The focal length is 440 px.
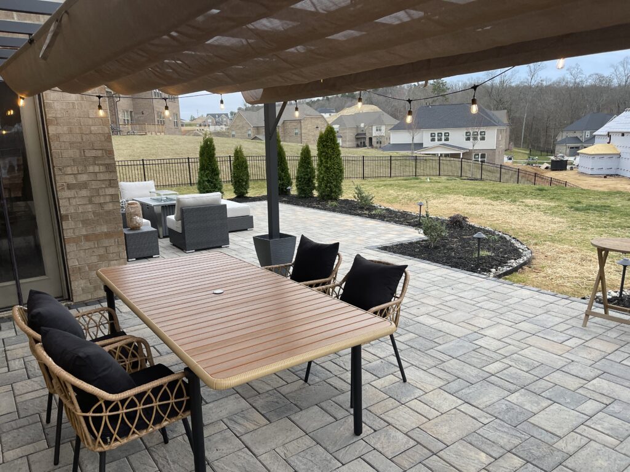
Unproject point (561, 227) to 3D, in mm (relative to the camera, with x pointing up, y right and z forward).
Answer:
(196, 5422, 9742)

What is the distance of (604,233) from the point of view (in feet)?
29.8

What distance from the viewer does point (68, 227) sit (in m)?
5.07

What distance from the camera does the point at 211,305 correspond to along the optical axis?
119 inches

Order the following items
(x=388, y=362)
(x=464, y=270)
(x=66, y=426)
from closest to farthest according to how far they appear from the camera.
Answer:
(x=66, y=426) < (x=388, y=362) < (x=464, y=270)

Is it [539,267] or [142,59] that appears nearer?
[142,59]

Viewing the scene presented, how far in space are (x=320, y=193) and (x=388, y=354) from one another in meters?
9.23

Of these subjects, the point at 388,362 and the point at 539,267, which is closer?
the point at 388,362

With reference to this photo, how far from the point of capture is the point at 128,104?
124ft

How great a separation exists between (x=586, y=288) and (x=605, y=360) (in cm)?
248

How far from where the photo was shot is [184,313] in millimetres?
2873

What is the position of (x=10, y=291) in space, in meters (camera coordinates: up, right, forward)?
(-0.61, -3.39, 4.93)

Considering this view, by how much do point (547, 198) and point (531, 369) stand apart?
11.7m

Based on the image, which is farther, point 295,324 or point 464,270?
point 464,270

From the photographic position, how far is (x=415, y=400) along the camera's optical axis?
3.11 m

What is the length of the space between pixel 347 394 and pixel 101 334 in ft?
8.76

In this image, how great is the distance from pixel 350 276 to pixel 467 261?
360 centimetres

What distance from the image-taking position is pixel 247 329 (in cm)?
260

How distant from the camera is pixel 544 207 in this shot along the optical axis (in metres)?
12.1

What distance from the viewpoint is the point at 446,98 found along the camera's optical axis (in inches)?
1656

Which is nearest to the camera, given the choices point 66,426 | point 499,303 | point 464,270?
point 66,426

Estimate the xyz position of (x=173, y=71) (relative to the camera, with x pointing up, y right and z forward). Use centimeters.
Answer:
(109, -94, 293)

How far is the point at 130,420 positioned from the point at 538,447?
2.30 metres
